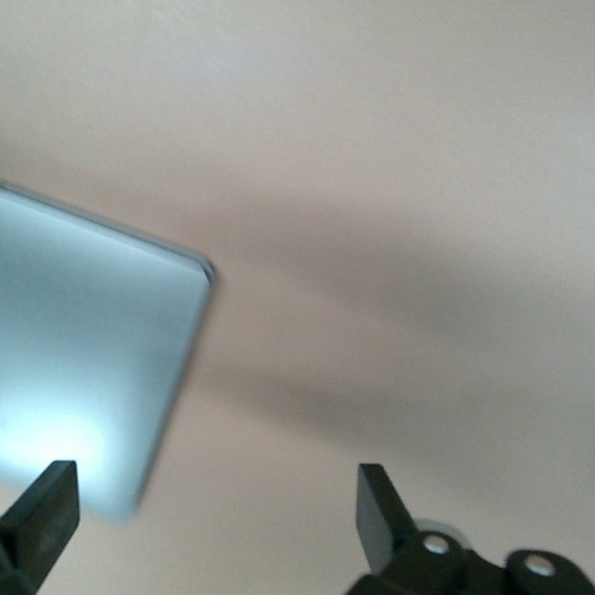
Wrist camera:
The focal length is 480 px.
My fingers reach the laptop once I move 131 mm to the left, 25 mm up and 140 mm forward.
